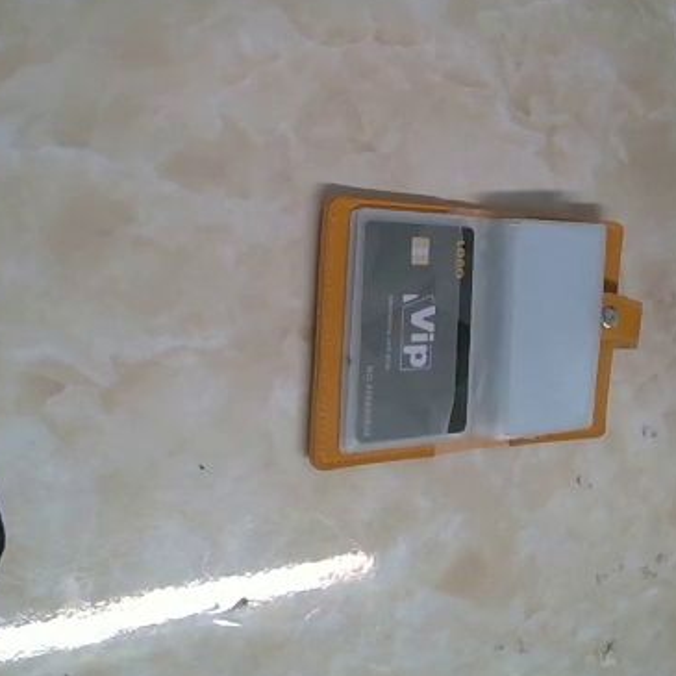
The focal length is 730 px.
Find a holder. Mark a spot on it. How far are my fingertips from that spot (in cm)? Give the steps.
Where the fingertips would meet: at (355, 512), depth ~ 9.4 cm
Holder: at (328, 354), depth ~ 27.6 cm
Ahead = object depth - fingertip depth = 27.6 - 9.4 = 18.2 cm
Right of the fingertips ~ -0.8 cm
Down from the fingertips ~ 0.6 cm
Straight-line distance = sqrt(ahead**2 + right**2 + down**2) = sqrt(18.2**2 + (-0.8)**2 + 0.6**2) = 18.2 cm
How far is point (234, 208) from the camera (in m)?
0.262
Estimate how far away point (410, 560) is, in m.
0.306
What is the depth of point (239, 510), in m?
0.266
